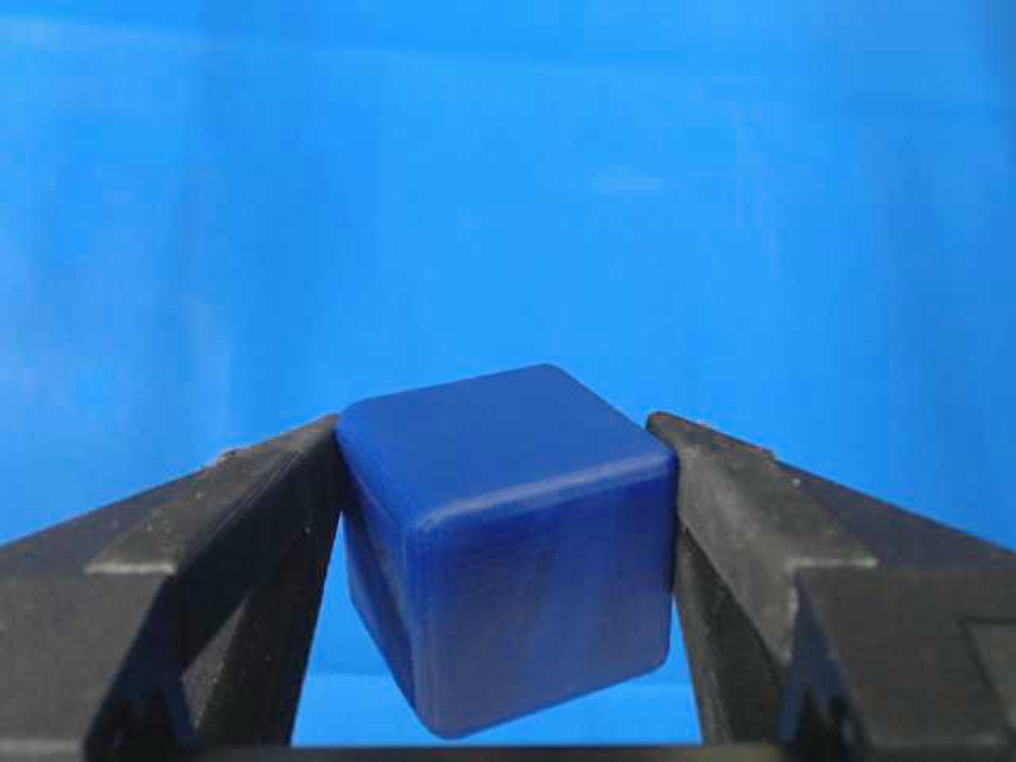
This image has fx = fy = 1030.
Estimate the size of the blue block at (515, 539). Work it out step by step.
True size ≈ 4.9 cm
Edge pixels: (483, 377), (549, 707)
Size in pixels = √((549 − 483)² + (707 − 377)²) = 337 px
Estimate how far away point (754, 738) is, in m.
0.11
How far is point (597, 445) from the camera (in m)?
0.14
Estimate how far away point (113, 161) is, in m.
0.45
